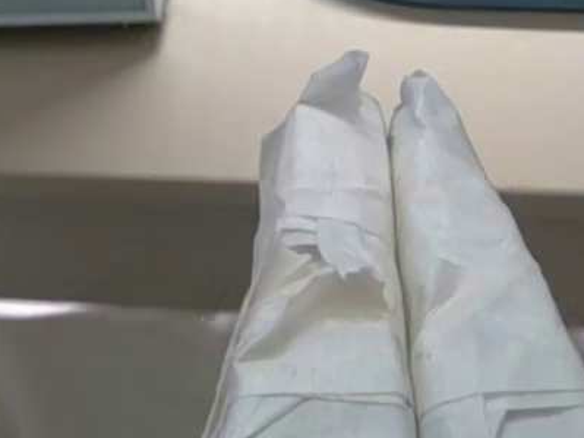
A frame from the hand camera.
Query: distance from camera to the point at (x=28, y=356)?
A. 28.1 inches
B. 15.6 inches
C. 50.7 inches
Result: A. 28.1 inches
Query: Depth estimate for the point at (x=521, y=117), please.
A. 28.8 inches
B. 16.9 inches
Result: B. 16.9 inches
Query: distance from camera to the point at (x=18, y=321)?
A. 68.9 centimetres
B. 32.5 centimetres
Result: A. 68.9 centimetres
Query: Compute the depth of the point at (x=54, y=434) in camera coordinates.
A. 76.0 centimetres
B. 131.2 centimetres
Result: A. 76.0 centimetres
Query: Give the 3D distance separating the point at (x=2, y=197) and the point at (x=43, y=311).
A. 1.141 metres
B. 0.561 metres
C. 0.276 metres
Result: C. 0.276 metres
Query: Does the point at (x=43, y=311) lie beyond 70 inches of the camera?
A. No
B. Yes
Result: A. No
